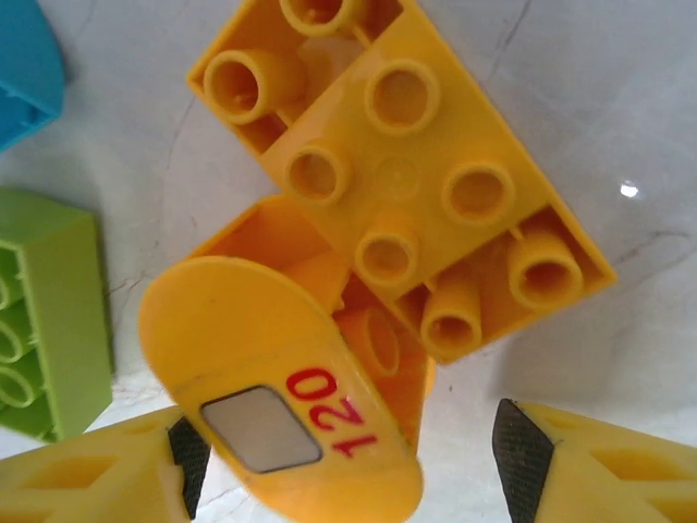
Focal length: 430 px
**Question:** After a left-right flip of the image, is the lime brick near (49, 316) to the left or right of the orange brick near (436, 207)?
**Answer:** Right.

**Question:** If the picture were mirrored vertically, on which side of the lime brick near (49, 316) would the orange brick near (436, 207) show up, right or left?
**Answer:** Right.

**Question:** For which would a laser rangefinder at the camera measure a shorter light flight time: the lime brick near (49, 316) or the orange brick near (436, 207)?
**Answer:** The orange brick.

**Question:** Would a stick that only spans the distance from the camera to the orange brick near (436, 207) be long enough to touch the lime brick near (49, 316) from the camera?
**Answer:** No.

